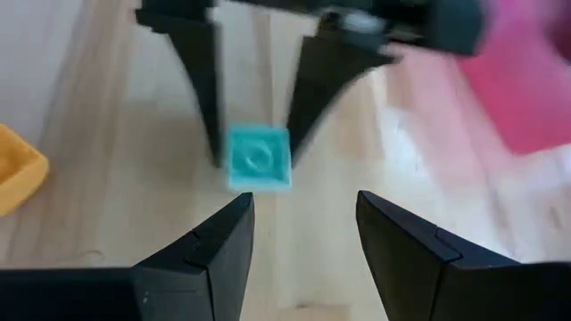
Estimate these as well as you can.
in the picture how much farther away point [268, 112] is than point [124, 141]
Answer:
3.9 cm
Who is nearer to the camera, point [128, 69] or point [30, 160]?
Answer:
point [30, 160]
please estimate depth for point [464, 140]
Answer:
25.6 cm
Compared with point [376, 308], is point [382, 292] farther from the camera? True or false?
Answer:
false
What's the length of the vector from point [268, 112] to point [382, 292]?
Answer:
13.8 cm
